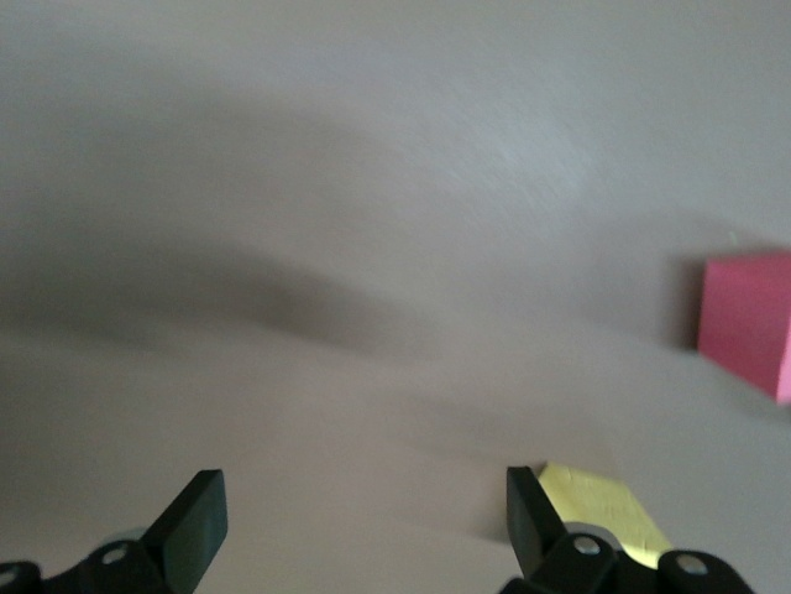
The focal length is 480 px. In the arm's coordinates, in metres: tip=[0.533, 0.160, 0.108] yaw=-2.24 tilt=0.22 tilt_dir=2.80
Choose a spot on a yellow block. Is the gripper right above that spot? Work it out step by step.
Yellow block: at (586, 498)
Where the gripper would land: (362, 341)
Gap right in the picture ≈ 0.133 m
Gap up in the picture ≈ -0.101 m
Picture right, in the arm's axes = (cos(yaw), sin(yaw)) = (cos(-2.24), sin(-2.24)) = (-0.620, -0.784)
Picture up, in the arm's axes = (-sin(yaw), cos(yaw)) = (0.784, -0.620)
Move = gap right * picture right + gap up * picture up = 0.133 * (-0.620, -0.784) + (-0.101) * (0.784, -0.620) = (-0.162, -0.042) m
New position = tip + move = (0.533, 0.160) + (-0.162, -0.042) = (0.371, 0.118) m
Distance to move = sqrt((-0.162)^2 + (-0.042)^2) = 0.167 m
Lined up (within 0.02 m)? 0.167 >= 0.02, so no
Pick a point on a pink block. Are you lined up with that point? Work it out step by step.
Pink block: at (745, 316)
Where the gripper would land: (362, 341)
Gap right in the picture ≈ 0.203 m
Gap up in the picture ≈ 0.019 m
Picture right, in the arm's axes = (cos(yaw), sin(yaw)) = (cos(-2.24), sin(-2.24)) = (-0.620, -0.784)
Picture up, in the arm's axes = (-sin(yaw), cos(yaw)) = (0.784, -0.620)
Move = gap right * picture right + gap up * picture up = 0.203 * (-0.620, -0.784) + 0.019 * (0.784, -0.620) = (-0.111, -0.171) m
New position = tip + move = (0.533, 0.160) + (-0.111, -0.171) = (0.422, -0.011) m
Distance to move = sqrt((-0.111)^2 + (-0.171)^2) = 0.204 m
Lined up (within 0.02 m)? 0.204 >= 0.02, so no
